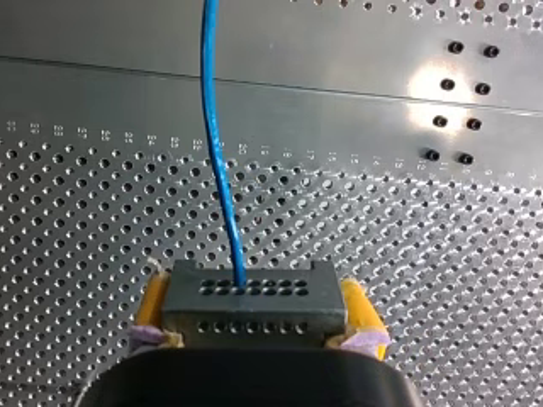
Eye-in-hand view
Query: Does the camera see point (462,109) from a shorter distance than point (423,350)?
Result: Yep.
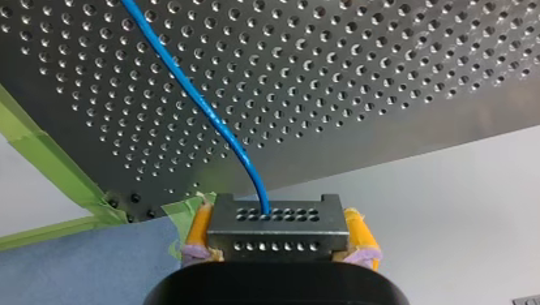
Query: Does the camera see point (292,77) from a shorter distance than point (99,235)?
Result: Yep.
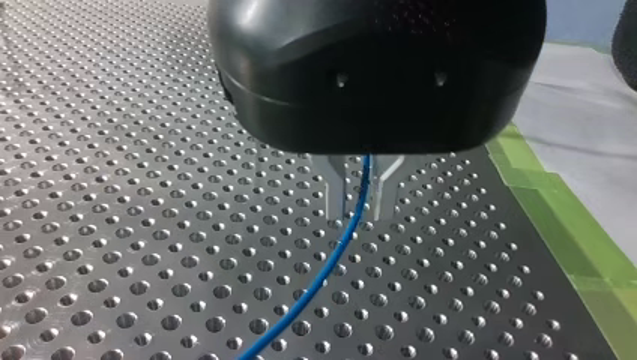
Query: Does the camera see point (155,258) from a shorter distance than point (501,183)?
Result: Yep.
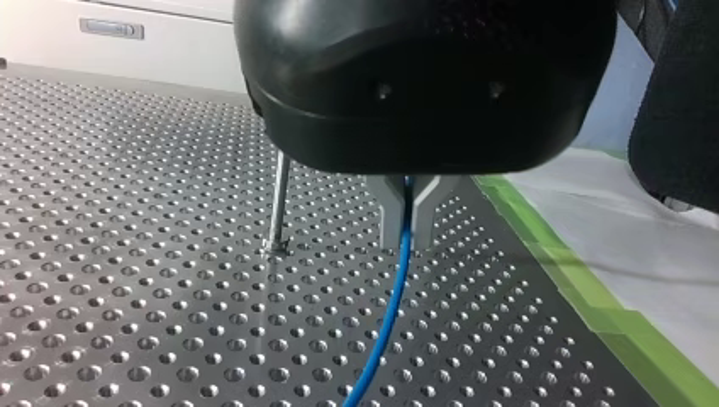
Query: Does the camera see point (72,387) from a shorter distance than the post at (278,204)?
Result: Yep.
